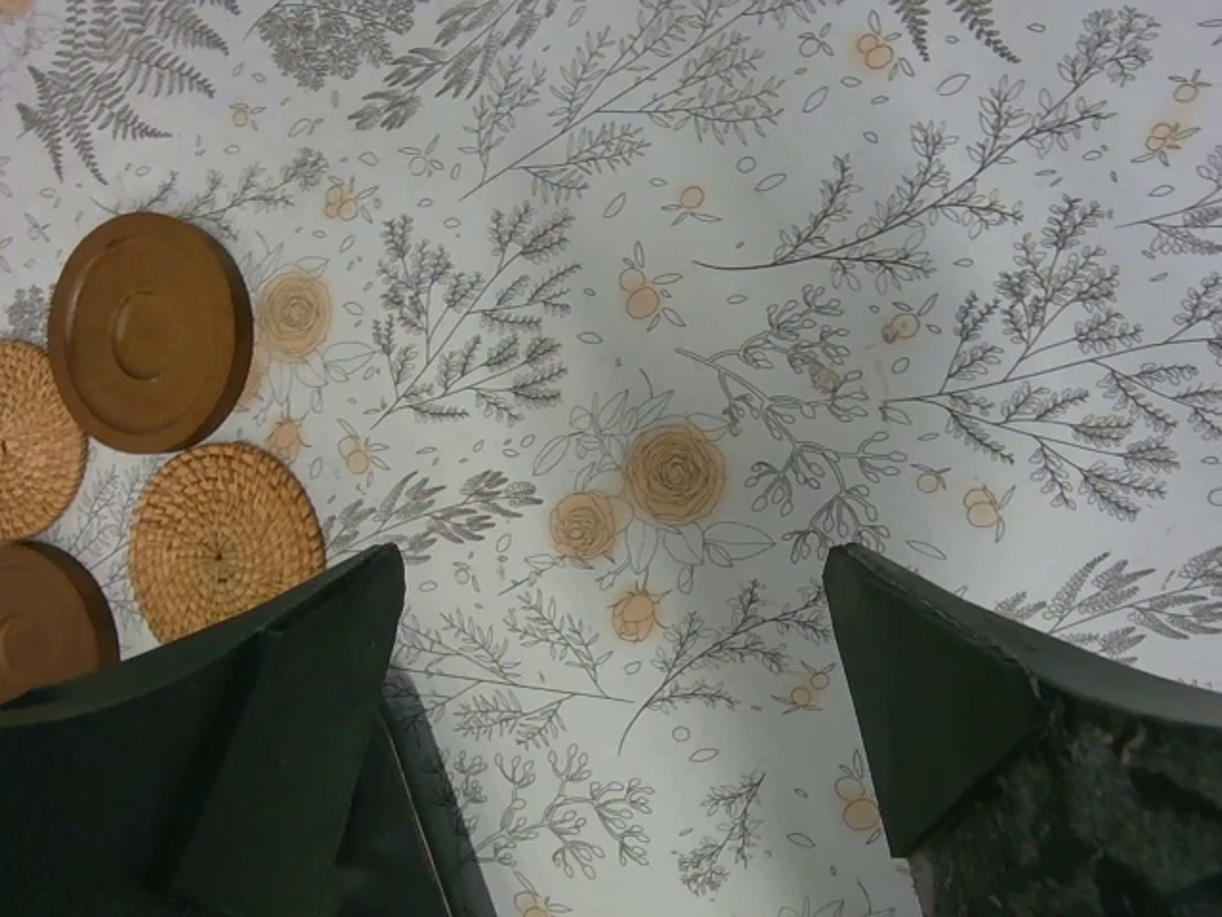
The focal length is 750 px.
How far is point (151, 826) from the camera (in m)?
0.070
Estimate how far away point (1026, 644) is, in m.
0.092
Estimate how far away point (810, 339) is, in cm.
26.6
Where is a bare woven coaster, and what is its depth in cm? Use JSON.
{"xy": [226, 535], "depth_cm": 33.2}
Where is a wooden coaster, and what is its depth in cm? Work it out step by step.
Location: (149, 304)
Endpoints: (150, 214), (150, 451)
Apparent size = 451 - 214 = 237 px
Physical size: about 10.6 cm
Depth = focal length * physical size / apparent size = 750 * 10.6 / 237 = 33.5 cm
